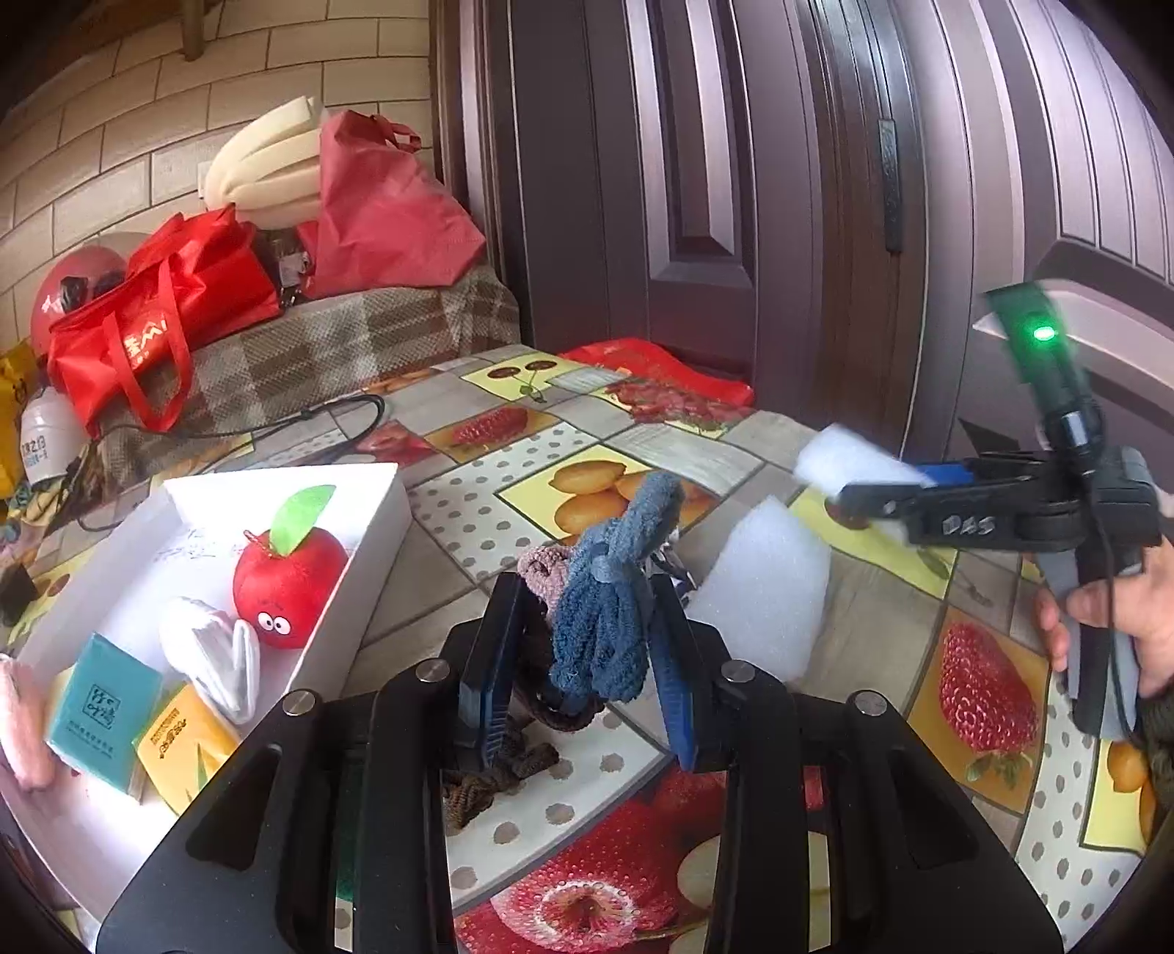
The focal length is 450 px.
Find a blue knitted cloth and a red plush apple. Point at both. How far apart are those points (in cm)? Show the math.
Blue knitted cloth: at (605, 604), depth ~ 9.0 cm
Red plush apple: at (287, 574), depth ~ 17.1 cm
Difference across the image ~ 13.9 cm
Depth difference = 17.1 - 9.0 = 8.1 cm
Distance = sqrt(difference across the image**2 + depth difference**2) = sqrt(13.9**2 + 8.1**2) = 16.1 cm
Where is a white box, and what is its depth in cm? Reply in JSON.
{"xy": [197, 541], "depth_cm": 25.6}
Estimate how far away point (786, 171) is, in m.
0.44
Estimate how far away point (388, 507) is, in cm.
24.0
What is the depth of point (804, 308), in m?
0.52
